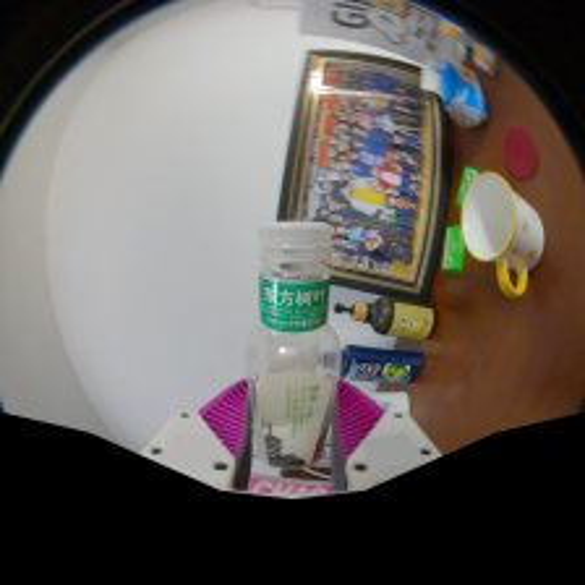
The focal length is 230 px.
depth of the point at (413, 246)
Use a full sentence.
The point at (413, 246) has a depth from the camera of 40.7 centimeters.

For the point at (137, 142) and the point at (421, 424), which is farther from the camera? Use a full sentence.
Seen from the camera, of the point at (137, 142) and the point at (421, 424) the further one is the point at (137, 142).

Report the depth value at the point at (338, 207). Use a full sentence.
The camera depth at the point at (338, 207) is 43.0 centimeters.

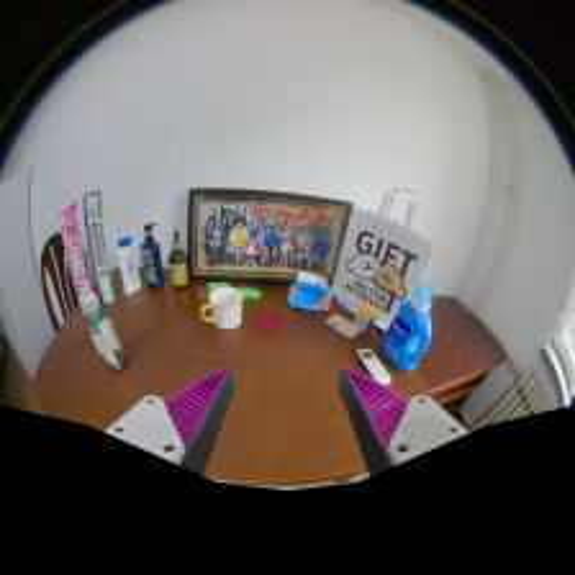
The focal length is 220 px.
depth of the point at (424, 337)
Use a full sentence.
The point at (424, 337) has a depth from the camera of 48.4 centimeters.

For the brown wooden table seen at (270, 386) and the white mug seen at (227, 309), which is farther from the camera? Use a full sentence.
Seen from the camera, of the brown wooden table seen at (270, 386) and the white mug seen at (227, 309) the further one is the white mug.

Report the depth value at the white remote seen at (376, 368). Use a full sentence.
The camera depth at the white remote seen at (376, 368) is 53.4 centimeters.

